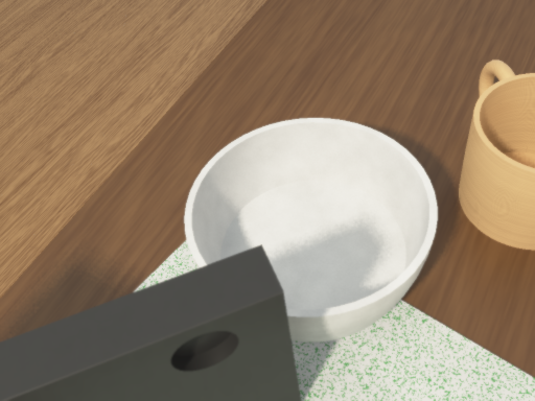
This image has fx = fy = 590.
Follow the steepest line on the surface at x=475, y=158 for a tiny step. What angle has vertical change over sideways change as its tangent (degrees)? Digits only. 90
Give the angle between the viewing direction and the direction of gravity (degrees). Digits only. 40
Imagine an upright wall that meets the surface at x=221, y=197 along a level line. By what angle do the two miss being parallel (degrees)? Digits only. 13
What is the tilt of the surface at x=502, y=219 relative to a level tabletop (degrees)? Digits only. 89
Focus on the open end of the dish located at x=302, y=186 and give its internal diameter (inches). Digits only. 5
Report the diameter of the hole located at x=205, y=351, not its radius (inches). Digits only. 1
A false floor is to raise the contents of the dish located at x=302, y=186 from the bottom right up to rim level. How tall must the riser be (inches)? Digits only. 2
